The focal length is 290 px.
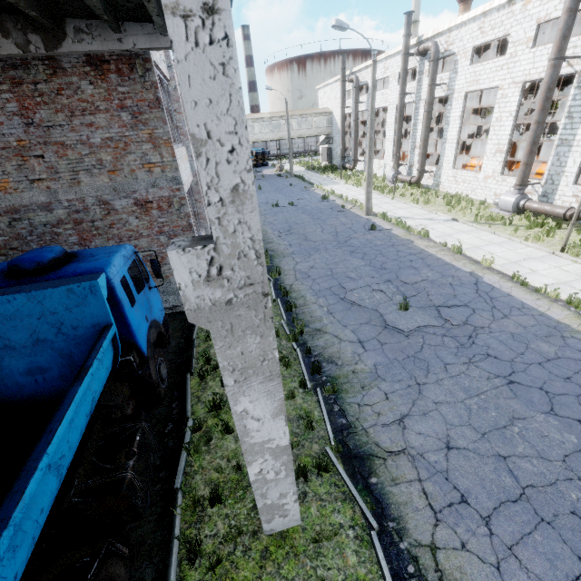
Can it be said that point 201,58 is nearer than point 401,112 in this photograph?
Yes

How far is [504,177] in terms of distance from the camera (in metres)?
19.0

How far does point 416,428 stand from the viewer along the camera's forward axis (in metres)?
6.04

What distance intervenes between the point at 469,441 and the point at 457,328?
12.7ft

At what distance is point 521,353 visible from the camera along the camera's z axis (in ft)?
25.0

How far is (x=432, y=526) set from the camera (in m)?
4.56

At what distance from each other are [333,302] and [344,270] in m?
2.70

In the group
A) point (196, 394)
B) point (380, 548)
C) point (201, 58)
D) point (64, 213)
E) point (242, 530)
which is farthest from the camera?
point (64, 213)

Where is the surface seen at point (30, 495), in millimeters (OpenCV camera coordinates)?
(-2404, 1892, 2686)

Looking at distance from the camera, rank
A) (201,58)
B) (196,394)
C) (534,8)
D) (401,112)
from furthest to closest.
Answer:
1. (401,112)
2. (534,8)
3. (196,394)
4. (201,58)

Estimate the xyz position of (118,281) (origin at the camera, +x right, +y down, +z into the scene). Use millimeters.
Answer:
(-3245, -163, 5480)

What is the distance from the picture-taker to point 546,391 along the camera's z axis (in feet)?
21.5

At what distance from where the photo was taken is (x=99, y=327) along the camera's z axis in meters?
4.95

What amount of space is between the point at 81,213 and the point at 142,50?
15.6ft

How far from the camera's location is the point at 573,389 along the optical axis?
6.52 meters

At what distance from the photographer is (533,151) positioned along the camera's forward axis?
16.0m

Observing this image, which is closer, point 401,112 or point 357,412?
point 357,412

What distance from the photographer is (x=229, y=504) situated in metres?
5.09

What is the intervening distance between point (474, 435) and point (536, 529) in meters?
1.57

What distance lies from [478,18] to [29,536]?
29368 millimetres

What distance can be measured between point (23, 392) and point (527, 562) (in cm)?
829

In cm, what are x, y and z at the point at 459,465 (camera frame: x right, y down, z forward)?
(311, 321, 533)

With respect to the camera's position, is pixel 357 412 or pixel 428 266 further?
pixel 428 266
